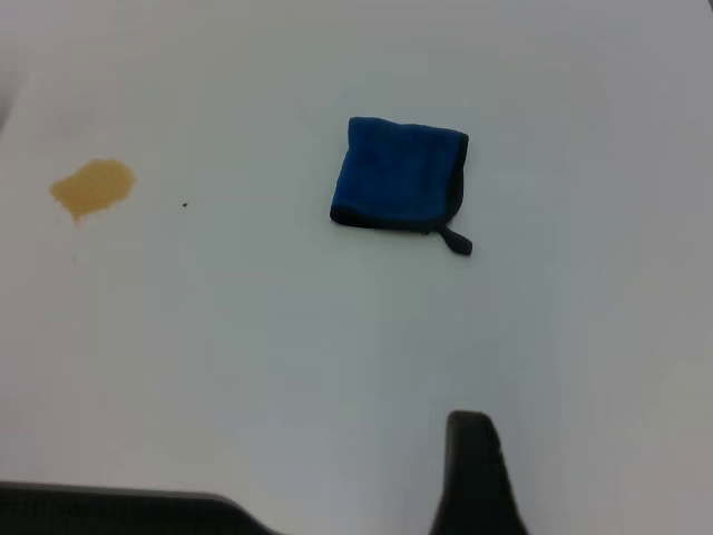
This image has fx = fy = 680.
Which object has the greater depth, point column 38, row 61 or point column 651, row 505? Answer in a sentence.
=> In terms of distance to the camera, between point column 38, row 61 and point column 651, row 505 the larger belongs to point column 38, row 61.
Which object has the greater depth, point column 96, row 444 or point column 553, row 110? Answer in a sentence.
=> In terms of distance to the camera, between point column 96, row 444 and point column 553, row 110 the larger belongs to point column 553, row 110.
Which object has the greater depth, point column 315, row 126 or point column 352, row 406? Answer in a sentence.
=> In terms of distance to the camera, between point column 315, row 126 and point column 352, row 406 the larger belongs to point column 315, row 126.
How far apart are point column 38, row 61 and point column 368, row 205 in real space, point to point? A rough figure will do. Answer in a sentence.
=> Measured point to point, point column 38, row 61 and point column 368, row 205 are 38 cm apart.
Estimate how far from the lens point column 368, row 205 is. A rough figure will do. Answer in a sentence.
=> Looking through the camera, point column 368, row 205 is about 57 cm away.
distance point column 651, row 505 and point column 96, row 444
A rough figure will do. Answer in a sentence.
=> The vector from point column 651, row 505 to point column 96, row 444 has a length of 38 cm.
Can you measure point column 553, row 110 to point column 352, row 406? A rough figure will do. Answer in a sentence.
=> A straight line from point column 553, row 110 to point column 352, row 406 would be 35 cm long.
